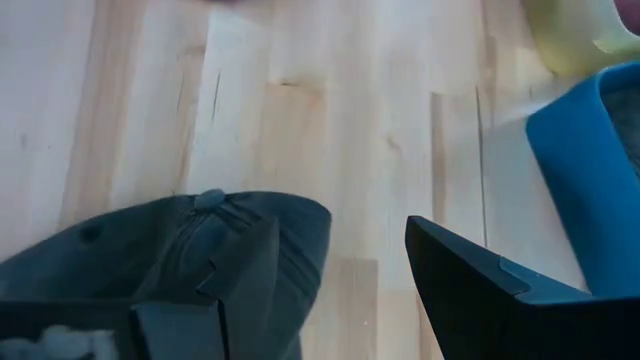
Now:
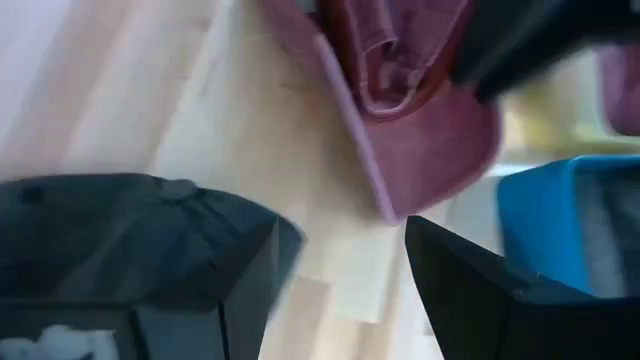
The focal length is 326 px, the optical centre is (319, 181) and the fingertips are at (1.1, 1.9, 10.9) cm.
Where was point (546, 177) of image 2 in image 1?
[572, 104]
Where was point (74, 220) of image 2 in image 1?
[129, 246]
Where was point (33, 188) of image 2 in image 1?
[90, 227]
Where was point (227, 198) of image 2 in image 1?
[252, 196]
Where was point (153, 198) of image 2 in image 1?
[189, 212]
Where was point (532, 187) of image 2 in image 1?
[560, 119]
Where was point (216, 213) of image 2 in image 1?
[244, 209]
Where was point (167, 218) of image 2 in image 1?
[204, 224]
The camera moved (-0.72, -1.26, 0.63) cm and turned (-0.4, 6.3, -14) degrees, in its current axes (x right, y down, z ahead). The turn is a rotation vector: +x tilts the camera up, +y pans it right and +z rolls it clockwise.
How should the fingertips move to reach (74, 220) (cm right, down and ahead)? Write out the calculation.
Same point in image 1: (129, 246)
Lens distortion: small
With the camera's turn undone = (129, 246) rotated by (0.4, -6.3, 14) degrees = (67, 192)
Disparity in y = 192 - 220 = -28 px
Pixels from centre = 192 - 181 = 11 px
Depth = (focal length * move down - pixels from centre * move ahead) / disparity = (326 * (-1.26) - 11 * 0.63) / (-28) = (-410.76 - 6.93) / (-28) = -417.69 / (-28) = 14.9 cm
Right of the camera = (x - centre x) * depth / focal length = (74 - 319) * 14.9 / 326 = -11.2 cm
Down from the camera = (y - centre y) * depth / focal length = (220 - 181) * 14.9 / 326 = 1.8 cm
From the fingertips = (right, down, depth) - fingertips = (-11.2, 1.8, 14.9) - (1.1, 1.9, 10.9) = (-12.3, -0.1, 4.0) cm
If I closed now, would that point be between the fingertips? no
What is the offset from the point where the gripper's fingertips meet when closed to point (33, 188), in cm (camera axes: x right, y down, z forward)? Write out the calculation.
Same point in image 1: (90, 227)
Lens distortion: small
With the camera's turn undone = (90, 227) rotated by (0.4, -6.3, 14) degrees = (27, 162)
Disparity in y = 162 - 188 = -26 px
Pixels from centre = 162 - 181 = -19 px
Depth = (focal length * move down - pixels from centre * move ahead) / disparity = (326 * (-1.26) - (-19) * 0.63) / (-26) = (-410.76 - (-11.97)) / (-26) = -398.79 / (-26) = 15.3 cm
Right of the camera ~ -13.6 cm
Down from the camera ~ 0.3 cm
From the fingertips = (right, down, depth) - fingertips = (-13.6, 0.3, 15.3) - (1.1, 1.9, 10.9) = (-14.7, -1.6, 4.4) cm
If I closed now, would that point be between the fingertips? no
